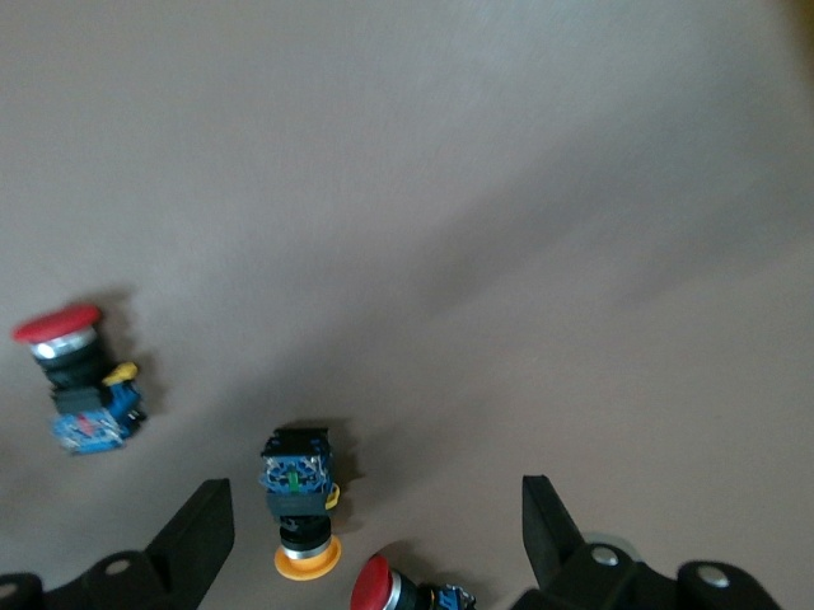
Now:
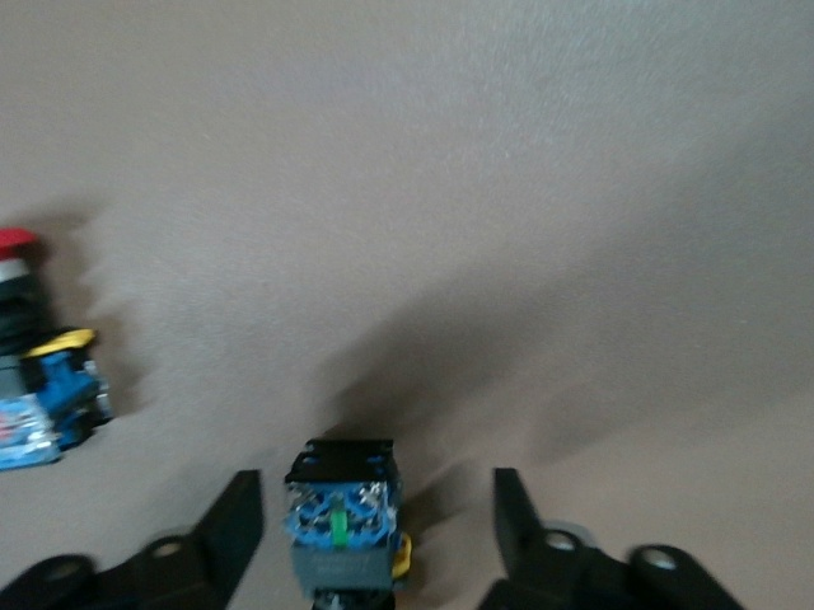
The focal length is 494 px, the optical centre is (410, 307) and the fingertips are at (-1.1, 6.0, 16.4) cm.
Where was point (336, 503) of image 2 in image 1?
[291, 468]
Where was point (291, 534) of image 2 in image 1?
[265, 485]
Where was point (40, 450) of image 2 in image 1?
[111, 440]
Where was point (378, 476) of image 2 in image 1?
[316, 452]
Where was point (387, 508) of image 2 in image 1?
[321, 470]
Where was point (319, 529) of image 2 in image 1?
[282, 482]
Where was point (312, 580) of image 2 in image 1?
[278, 511]
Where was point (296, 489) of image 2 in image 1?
[267, 460]
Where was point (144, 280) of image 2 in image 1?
[165, 333]
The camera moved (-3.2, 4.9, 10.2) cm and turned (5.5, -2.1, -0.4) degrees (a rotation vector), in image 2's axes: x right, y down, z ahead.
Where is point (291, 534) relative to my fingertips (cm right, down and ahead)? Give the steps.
Match in image 1: (265, 485)
Lens distortion: small, but the point shifts too little to triangulate reliably
Estimated depth ≈ 15.3 cm
Right of the camera = (x - centre x) * depth / focal length = (291 - 410) * 15.3 / 494 = -3.7 cm
Down from the camera = (y - centre y) * depth / focal length = (534 - 307) * 15.3 / 494 = 7.0 cm
Offset = (right, down, depth) - fingertips = (-3.7, 7.0, 15.3) - (-1.1, 6.0, 16.4) = (-2.6, 1.0, -1.1) cm
Would closing now pinch that exact spot? maybe
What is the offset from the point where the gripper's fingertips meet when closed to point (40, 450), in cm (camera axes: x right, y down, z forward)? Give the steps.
Match in image 1: (111, 440)
Lens distortion: small
With the camera's turn undone = (111, 440) rotated by (-5.5, 2.1, 0.4) degrees = (125, 487)
Disparity in x = 125 - 40 = 85 px
Pixels from centre = 125 - 410 = -285 px
Depth = (focal length * move right - pixels from centre * move ahead) / disparity = (494 * (-3.2) - (-285) * 10.2) / 85 = (-1580.8 - (-2907)) / 85 = 1326.2 / 85 = 15.6 cm
Right of the camera = (x - centre x) * depth / focal length = (40 - 410) * 15.6 / 494 = -11.7 cm
Down from the camera = (y - centre y) * depth / focal length = (450 - 307) * 15.6 / 494 = 4.5 cm
Offset = (right, down, depth) - fingertips = (-11.7, 4.5, 15.6) - (-1.1, 6.0, 16.4) = (-10.6, -1.5, -0.8) cm
Would closing now pinch that exact spot? no
